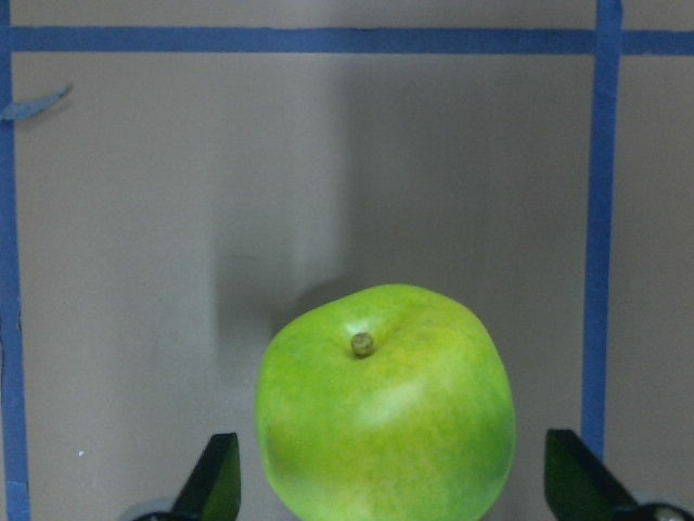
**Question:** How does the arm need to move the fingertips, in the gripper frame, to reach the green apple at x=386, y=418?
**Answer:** left: 2 mm, then up: 18 mm, then back: 22 mm

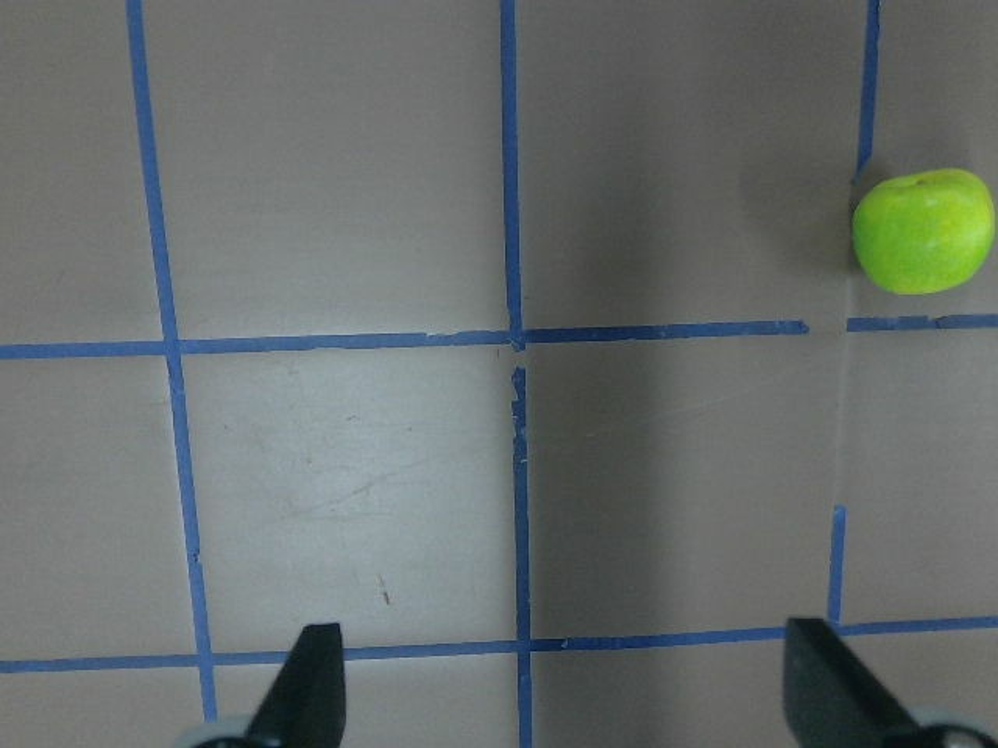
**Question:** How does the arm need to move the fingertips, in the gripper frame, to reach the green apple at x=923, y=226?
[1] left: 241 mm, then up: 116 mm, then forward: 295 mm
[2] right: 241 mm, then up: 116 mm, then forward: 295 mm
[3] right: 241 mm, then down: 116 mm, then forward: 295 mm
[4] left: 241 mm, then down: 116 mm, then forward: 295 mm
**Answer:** [2] right: 241 mm, then up: 116 mm, then forward: 295 mm

